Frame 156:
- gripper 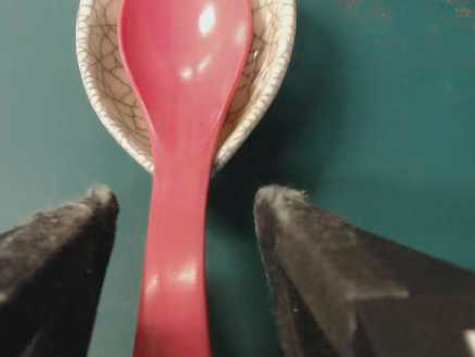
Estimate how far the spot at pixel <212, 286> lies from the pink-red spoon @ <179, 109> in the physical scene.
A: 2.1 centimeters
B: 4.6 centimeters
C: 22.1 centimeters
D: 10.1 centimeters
B
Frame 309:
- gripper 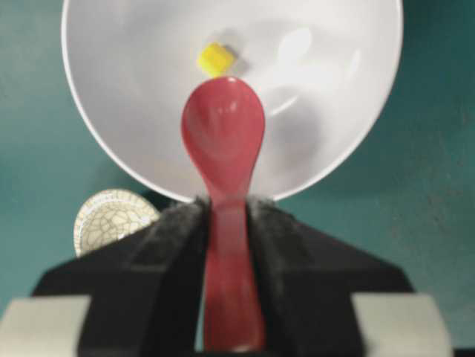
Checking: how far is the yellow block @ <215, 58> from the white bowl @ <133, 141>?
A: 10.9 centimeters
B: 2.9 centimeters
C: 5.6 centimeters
C
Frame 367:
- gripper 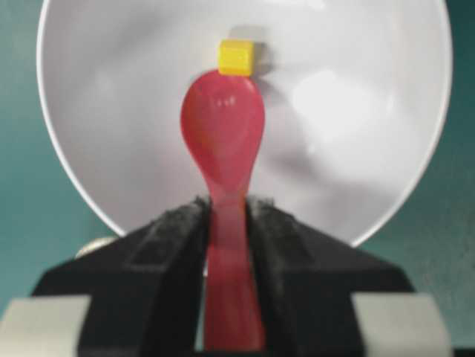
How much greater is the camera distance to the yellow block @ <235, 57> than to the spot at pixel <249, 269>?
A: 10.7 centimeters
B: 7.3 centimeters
B
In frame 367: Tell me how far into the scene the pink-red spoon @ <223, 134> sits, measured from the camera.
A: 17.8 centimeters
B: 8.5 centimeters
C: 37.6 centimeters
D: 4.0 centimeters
A
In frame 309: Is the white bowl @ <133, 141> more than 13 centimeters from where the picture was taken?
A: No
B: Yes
B
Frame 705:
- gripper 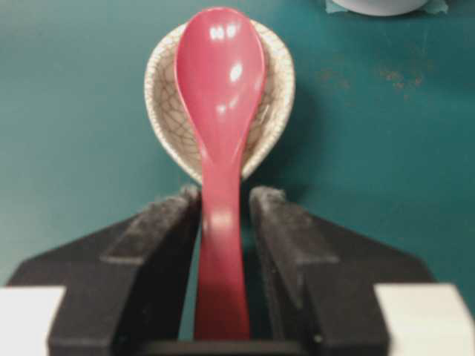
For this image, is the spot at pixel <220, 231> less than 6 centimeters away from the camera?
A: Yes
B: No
B
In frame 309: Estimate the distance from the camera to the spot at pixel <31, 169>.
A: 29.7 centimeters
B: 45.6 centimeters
A
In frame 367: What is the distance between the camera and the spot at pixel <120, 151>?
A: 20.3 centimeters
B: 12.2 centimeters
A
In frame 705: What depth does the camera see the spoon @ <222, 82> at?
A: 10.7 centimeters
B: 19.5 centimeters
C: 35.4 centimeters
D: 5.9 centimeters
B
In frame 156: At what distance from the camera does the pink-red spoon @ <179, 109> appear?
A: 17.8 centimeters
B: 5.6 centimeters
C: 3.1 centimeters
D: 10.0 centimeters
A
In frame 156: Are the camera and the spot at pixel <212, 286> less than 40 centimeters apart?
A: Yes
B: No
A
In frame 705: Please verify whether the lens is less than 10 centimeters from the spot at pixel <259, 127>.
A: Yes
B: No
B
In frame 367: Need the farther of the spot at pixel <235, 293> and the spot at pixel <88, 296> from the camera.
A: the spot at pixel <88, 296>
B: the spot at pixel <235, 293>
B
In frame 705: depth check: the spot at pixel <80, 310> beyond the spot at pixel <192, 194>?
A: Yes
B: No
B
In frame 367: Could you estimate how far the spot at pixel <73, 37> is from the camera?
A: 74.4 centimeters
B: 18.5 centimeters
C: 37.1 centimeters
B
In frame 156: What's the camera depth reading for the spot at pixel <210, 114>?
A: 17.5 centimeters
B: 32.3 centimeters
A
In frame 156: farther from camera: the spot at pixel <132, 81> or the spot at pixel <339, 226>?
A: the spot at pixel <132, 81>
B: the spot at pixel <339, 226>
A
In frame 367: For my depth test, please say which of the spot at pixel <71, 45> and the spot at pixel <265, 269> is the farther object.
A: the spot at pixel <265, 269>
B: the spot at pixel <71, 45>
B
